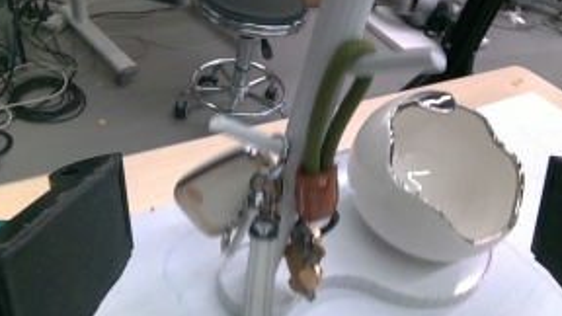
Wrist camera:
> How broad is the white bowl? Tell me briefly.
In reality, the white bowl is 4.9 inches wide.
> From the camera, how far is the white bowl? Tell me briefly.
Looking through the camera, the white bowl is about 14.6 inches away.
